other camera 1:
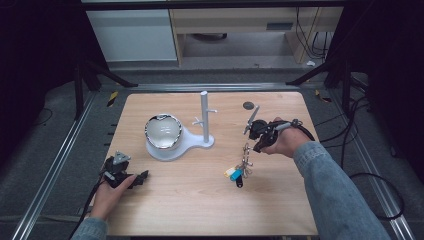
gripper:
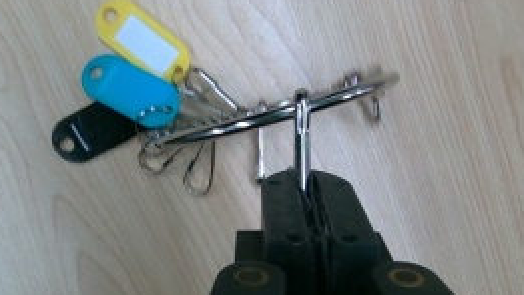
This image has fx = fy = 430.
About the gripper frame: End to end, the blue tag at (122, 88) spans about 4 cm.
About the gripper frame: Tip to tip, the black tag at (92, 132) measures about 3 cm.
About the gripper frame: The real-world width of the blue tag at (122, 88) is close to 2 cm.
